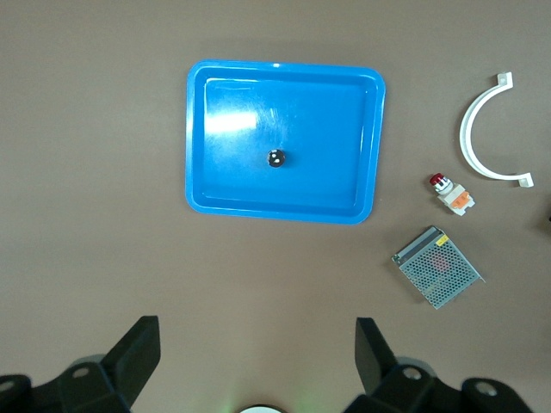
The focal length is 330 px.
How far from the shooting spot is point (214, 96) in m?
0.590

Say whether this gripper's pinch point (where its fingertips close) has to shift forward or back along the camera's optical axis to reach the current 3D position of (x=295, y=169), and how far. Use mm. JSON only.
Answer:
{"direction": "forward", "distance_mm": 442}

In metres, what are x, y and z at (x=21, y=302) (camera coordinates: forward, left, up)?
(0.688, 0.533, -0.192)

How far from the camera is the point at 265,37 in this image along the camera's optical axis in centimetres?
56.7

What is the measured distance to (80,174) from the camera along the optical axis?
63.0 cm

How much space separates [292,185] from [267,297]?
226mm

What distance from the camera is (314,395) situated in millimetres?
692

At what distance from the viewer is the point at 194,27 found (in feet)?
1.870

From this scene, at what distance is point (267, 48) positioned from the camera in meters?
0.570

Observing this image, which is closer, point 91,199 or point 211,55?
point 211,55

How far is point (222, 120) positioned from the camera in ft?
1.959

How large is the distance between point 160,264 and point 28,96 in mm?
391

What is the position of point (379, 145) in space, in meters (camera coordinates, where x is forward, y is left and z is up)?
(0.590, -0.179, 0.114)

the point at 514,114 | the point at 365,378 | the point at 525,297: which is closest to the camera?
the point at 365,378

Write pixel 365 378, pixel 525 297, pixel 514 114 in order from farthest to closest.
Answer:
pixel 525 297 → pixel 514 114 → pixel 365 378

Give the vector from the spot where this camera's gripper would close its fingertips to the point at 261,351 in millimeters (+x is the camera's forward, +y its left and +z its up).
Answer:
(515, 24, -226)

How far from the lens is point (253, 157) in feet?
1.990

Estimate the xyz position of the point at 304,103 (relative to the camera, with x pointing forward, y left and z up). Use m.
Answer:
(0.584, -0.046, 0.187)

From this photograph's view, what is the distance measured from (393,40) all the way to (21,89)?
66.7cm

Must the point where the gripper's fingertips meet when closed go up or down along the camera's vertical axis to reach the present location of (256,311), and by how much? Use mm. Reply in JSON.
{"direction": "down", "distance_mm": 138}

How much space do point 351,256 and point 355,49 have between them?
368 millimetres

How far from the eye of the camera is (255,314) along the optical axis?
2.180 ft

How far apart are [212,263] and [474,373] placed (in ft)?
1.867

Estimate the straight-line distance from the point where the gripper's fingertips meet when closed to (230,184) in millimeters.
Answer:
474

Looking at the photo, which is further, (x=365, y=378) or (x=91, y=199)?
(x=91, y=199)

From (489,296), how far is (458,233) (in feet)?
0.465
